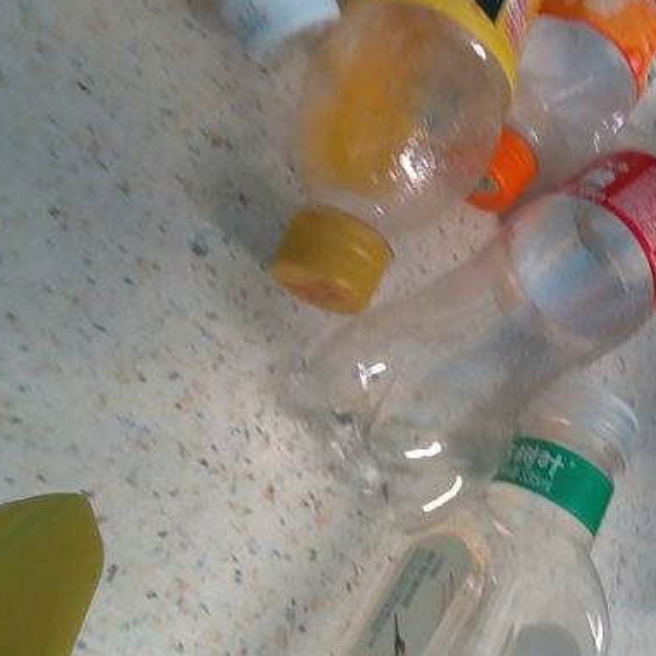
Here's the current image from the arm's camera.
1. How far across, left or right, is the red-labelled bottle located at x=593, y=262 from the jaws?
2.1 in right
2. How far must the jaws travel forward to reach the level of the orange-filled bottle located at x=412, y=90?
4.7 in
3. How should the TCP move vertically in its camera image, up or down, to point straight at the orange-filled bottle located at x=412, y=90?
Up
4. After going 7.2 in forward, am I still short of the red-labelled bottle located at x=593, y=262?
No
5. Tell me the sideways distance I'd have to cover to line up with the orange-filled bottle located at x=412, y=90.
0.2 in left
